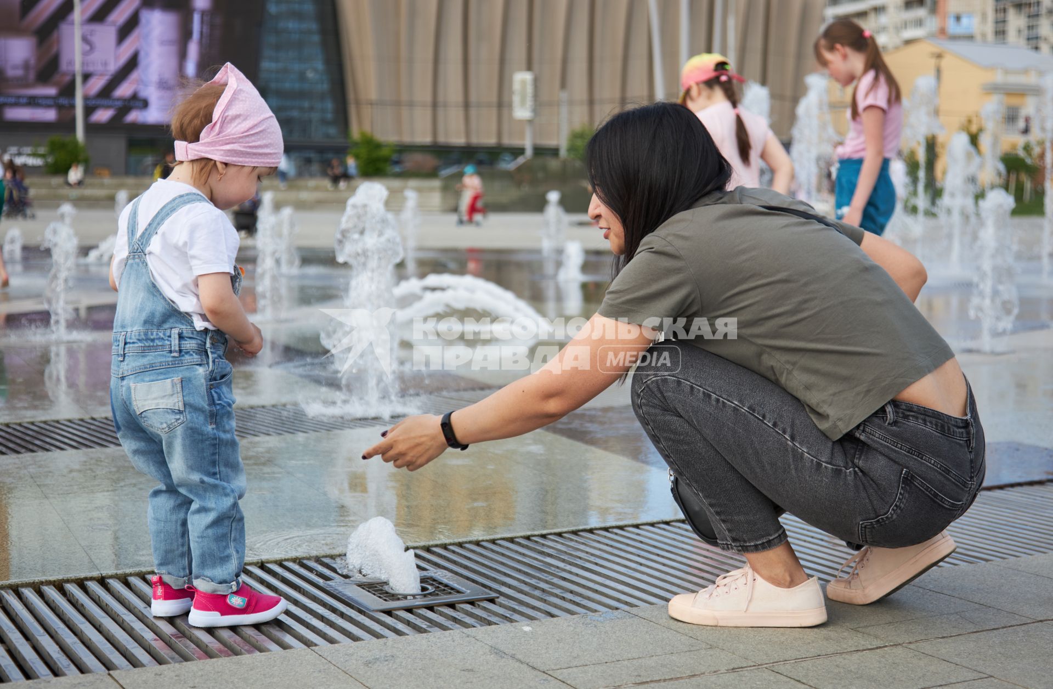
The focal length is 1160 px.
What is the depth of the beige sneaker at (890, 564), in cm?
293.8
